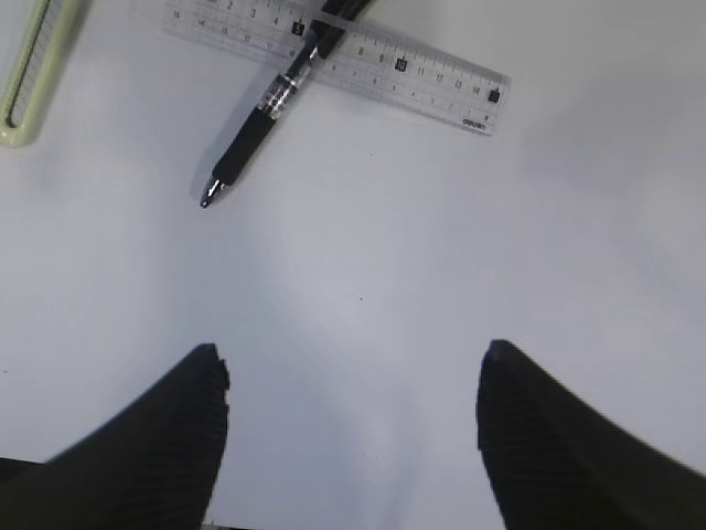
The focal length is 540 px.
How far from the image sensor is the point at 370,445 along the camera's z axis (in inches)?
12.04

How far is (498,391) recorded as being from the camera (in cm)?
10.5

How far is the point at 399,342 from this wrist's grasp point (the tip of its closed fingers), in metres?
0.176

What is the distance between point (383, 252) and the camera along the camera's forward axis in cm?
28.1

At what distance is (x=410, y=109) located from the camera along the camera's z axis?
0.264 meters

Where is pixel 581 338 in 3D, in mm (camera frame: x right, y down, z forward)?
(126, 52, 302)

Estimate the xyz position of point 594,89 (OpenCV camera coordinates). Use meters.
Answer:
(0.119, -0.077, 0.271)

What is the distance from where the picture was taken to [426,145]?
0.885ft

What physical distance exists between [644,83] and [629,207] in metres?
0.062

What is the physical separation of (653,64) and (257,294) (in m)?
0.229

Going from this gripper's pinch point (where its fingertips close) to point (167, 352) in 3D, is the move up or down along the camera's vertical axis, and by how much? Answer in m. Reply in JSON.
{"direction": "down", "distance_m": 0.031}

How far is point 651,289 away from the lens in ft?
0.981

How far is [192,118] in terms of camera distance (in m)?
0.257

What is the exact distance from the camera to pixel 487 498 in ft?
1.052

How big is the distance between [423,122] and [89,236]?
0.172 metres

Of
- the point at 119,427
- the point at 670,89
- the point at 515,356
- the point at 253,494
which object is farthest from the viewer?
the point at 253,494

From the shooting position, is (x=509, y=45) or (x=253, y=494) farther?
(x=253, y=494)

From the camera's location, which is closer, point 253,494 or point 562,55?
point 562,55

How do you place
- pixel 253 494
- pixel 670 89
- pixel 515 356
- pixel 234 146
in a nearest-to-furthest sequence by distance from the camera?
1. pixel 515 356
2. pixel 234 146
3. pixel 670 89
4. pixel 253 494

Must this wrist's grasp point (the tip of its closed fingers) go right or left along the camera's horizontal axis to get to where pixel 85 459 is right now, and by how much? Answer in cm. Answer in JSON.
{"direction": "left", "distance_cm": 3.6}

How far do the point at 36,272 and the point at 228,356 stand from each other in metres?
0.102

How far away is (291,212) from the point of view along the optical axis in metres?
0.271

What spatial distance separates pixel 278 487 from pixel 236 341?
90mm

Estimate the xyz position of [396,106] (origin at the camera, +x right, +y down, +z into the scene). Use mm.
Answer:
(20, -67, 263)

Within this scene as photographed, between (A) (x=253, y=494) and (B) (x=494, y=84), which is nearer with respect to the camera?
(B) (x=494, y=84)

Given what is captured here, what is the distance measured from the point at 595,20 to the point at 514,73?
1.78 inches

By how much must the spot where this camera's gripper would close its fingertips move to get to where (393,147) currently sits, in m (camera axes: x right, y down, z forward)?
(0.020, -0.074, 0.147)
